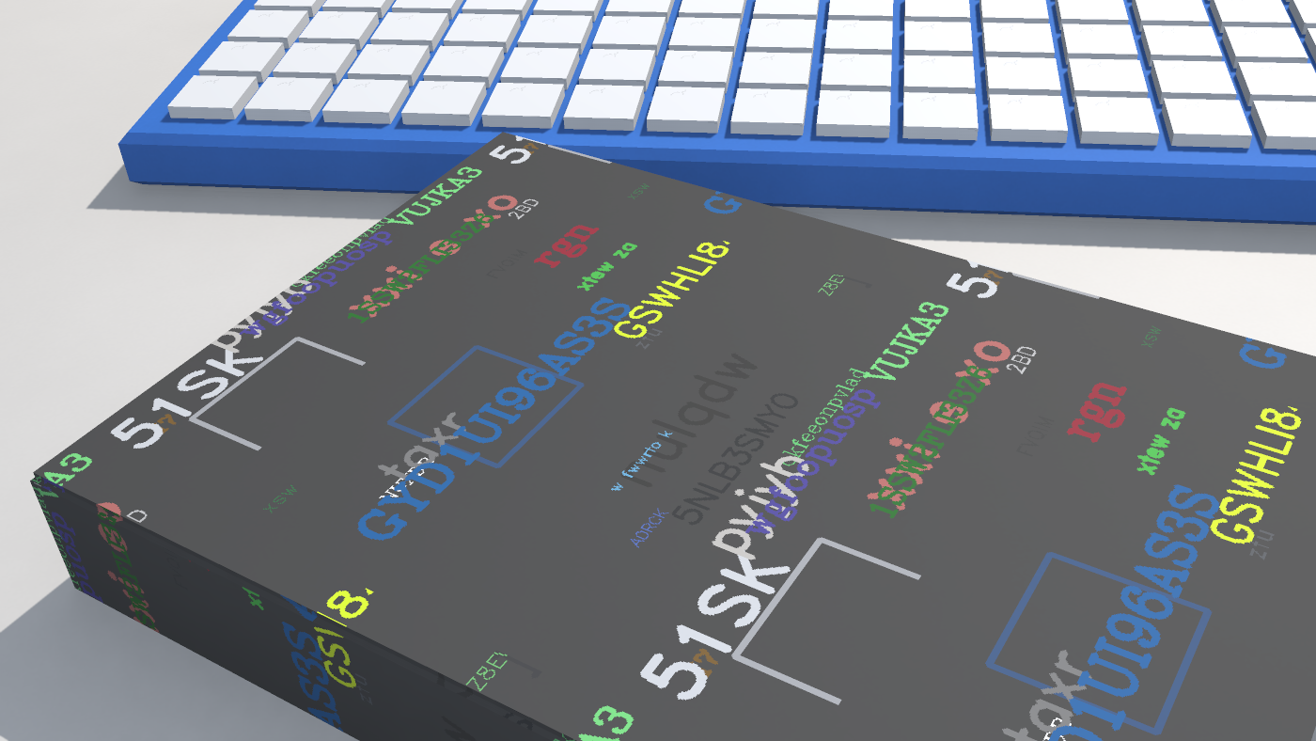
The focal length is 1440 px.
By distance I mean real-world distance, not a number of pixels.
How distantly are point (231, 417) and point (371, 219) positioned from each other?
0.10m

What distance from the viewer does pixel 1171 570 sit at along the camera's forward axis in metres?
0.20

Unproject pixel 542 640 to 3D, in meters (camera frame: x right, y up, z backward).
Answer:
(-0.015, -0.036, -0.193)

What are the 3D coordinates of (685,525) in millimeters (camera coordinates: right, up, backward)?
(4, -22, -209)

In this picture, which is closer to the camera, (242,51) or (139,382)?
(139,382)

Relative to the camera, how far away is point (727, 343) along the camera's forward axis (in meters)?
0.24

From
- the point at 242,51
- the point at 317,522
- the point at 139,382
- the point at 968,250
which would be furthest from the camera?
the point at 242,51

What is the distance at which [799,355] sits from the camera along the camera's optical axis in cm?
23.9

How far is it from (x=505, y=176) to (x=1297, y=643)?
171 mm

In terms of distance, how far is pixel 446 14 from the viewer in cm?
37.3

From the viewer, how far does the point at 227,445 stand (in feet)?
0.75

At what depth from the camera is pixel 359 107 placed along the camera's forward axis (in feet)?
1.10

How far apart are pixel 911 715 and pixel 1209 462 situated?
0.222ft

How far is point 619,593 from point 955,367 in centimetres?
7.2

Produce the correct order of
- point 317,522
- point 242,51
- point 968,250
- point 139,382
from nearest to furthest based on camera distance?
1. point 317,522
2. point 139,382
3. point 968,250
4. point 242,51

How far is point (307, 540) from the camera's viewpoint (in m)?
0.21

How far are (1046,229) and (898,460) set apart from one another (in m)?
0.11

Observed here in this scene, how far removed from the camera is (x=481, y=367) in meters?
0.24

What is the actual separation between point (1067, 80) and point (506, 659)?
0.21 m

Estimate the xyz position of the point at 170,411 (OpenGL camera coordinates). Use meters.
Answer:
(-0.079, -0.007, -0.235)

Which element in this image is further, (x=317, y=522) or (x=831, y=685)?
(x=317, y=522)

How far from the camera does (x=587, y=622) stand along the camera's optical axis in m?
0.20

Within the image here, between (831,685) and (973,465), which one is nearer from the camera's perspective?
(831,685)
